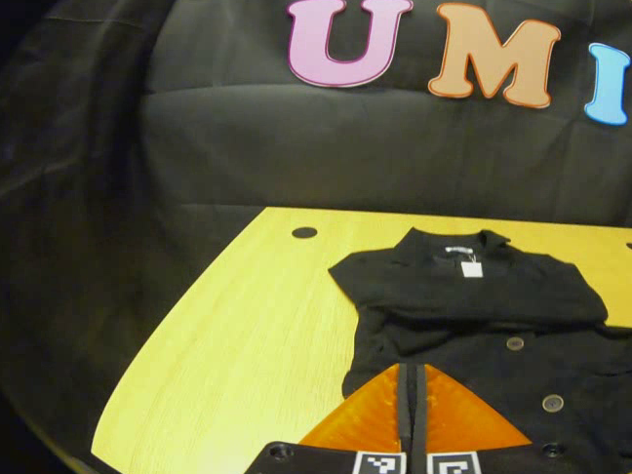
For this image, is the point at (x=491, y=100) less than 1000 mm away from the camera? -> yes
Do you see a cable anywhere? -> no
Give the pixel coordinates of a yellow wooden table. -> (x=229, y=346)
